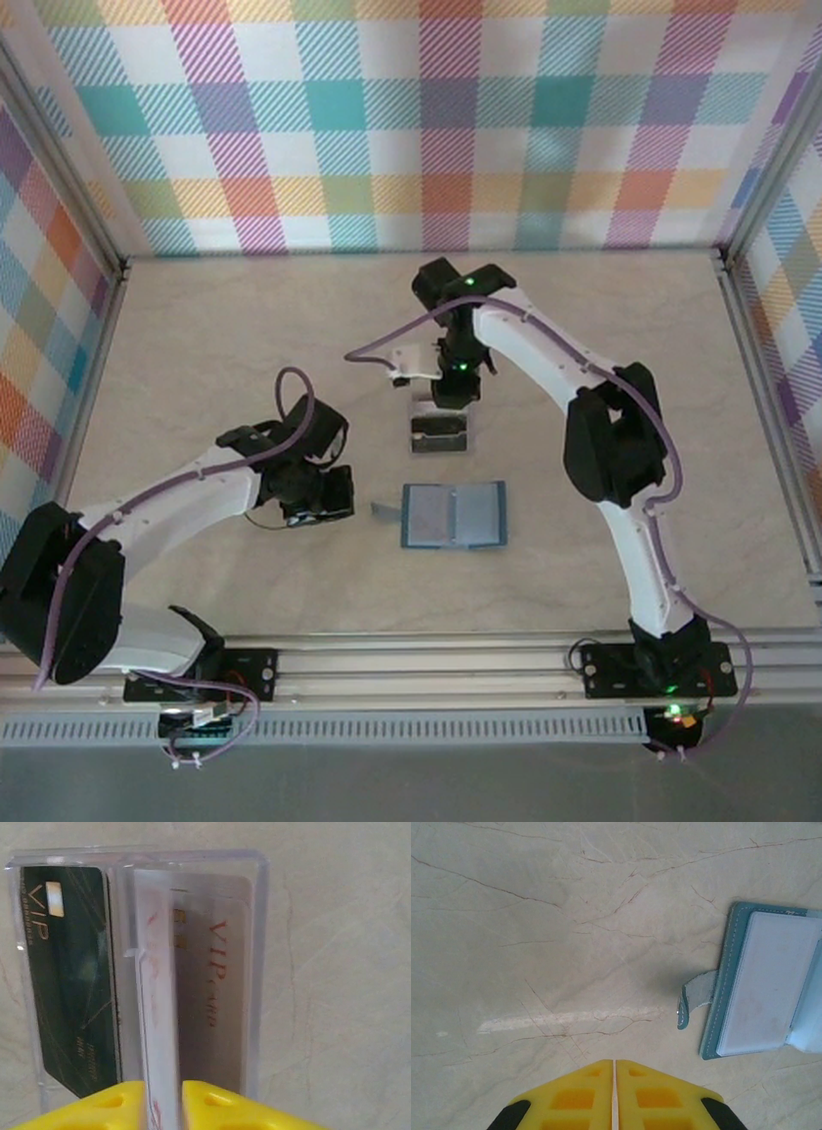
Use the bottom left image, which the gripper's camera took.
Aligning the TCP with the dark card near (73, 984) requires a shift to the left.
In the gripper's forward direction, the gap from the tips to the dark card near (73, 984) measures 4.2 centimetres.
